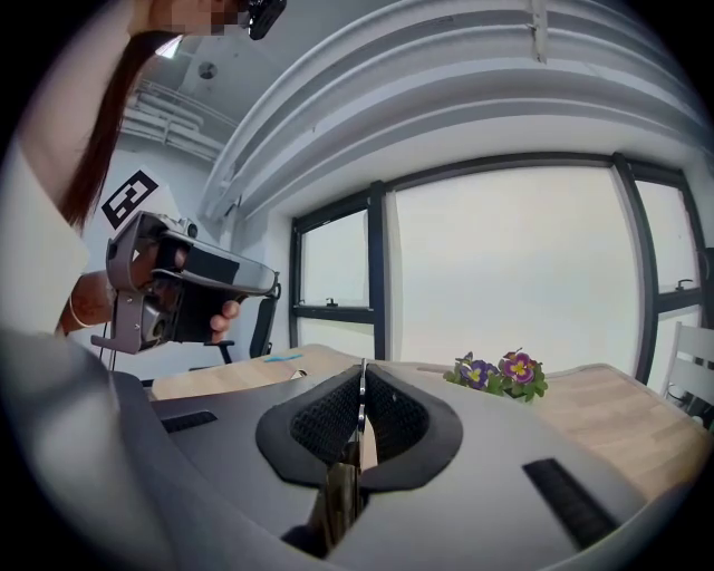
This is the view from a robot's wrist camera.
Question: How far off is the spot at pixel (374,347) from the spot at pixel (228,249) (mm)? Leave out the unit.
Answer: 1767

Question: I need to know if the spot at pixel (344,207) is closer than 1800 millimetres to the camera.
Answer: Yep

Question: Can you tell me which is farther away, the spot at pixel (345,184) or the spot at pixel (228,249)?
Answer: spot at pixel (228,249)

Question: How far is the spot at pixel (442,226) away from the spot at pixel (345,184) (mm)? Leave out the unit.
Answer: 708

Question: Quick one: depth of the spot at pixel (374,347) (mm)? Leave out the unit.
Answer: 989

